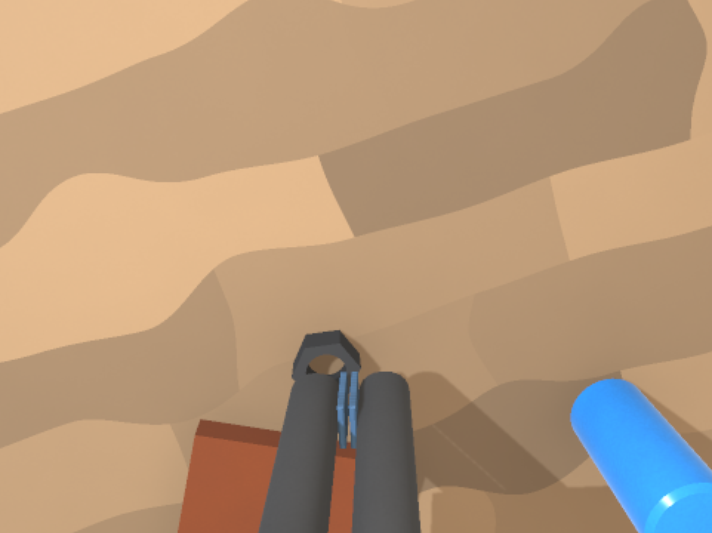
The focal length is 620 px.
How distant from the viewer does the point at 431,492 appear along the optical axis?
0.627 feet

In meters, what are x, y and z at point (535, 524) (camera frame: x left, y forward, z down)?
(-0.056, 0.197, 0.081)

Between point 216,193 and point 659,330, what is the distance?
129 millimetres

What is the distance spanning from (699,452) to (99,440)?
179 millimetres

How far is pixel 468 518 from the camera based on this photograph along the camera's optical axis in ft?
0.640

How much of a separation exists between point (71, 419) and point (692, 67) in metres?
0.190

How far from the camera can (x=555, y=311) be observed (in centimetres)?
17.2

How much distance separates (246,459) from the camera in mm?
175

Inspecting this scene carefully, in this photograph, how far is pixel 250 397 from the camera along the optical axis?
177 mm

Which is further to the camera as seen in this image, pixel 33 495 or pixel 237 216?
pixel 33 495

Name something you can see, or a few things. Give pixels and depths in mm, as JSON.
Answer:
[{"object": "nut", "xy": [326, 347], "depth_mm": 164}, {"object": "tile", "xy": [239, 502], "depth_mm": 180}, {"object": "cylinder", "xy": [655, 474], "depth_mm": 143}]

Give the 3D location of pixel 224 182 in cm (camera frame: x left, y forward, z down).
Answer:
(3.3, 15.6, -2.1)

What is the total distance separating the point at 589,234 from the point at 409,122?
5.8cm

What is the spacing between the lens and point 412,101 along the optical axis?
0.151 meters

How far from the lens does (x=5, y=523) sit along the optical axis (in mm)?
188

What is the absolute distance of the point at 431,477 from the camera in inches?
7.45
